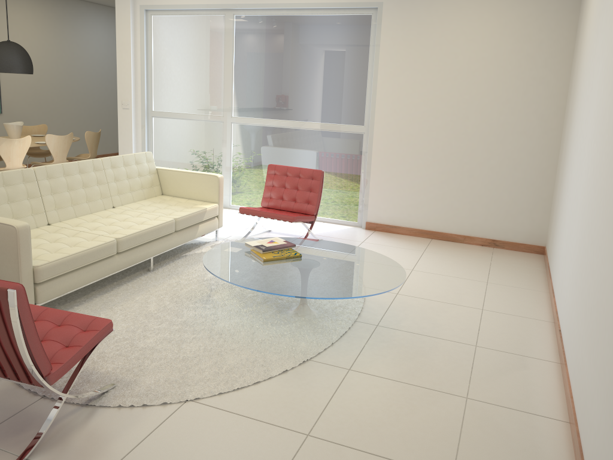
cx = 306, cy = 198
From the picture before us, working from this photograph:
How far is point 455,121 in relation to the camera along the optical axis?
6034 millimetres

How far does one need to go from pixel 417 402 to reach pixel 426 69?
162 inches

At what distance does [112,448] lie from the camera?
2.46 m

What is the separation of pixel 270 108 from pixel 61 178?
9.75 feet

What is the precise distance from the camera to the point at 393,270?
390 centimetres

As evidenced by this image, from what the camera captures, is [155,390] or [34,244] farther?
[34,244]

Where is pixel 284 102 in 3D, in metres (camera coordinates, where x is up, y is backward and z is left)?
(1.24, -6.83, 0.28)

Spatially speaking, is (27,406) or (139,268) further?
(139,268)

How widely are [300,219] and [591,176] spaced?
9.63ft

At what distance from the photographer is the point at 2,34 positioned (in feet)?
29.3

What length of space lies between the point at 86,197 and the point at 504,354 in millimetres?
3780

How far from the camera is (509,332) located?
153 inches

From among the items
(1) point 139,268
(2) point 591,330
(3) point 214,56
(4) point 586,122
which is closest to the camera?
(2) point 591,330

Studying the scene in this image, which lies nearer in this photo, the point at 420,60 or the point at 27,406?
the point at 27,406

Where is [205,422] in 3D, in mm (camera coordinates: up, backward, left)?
(-1132, -2681, 513)

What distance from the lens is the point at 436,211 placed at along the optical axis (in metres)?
6.28

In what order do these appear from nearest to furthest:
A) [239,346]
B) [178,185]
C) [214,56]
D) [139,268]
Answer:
[239,346], [139,268], [178,185], [214,56]

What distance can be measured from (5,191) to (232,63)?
361 centimetres

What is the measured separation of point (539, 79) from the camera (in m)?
5.65

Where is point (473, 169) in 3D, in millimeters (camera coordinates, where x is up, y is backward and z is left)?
(336, -6051, -1904)

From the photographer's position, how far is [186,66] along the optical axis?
7.28m

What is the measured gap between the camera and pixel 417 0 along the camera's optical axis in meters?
5.96

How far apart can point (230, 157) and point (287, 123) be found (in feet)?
3.21
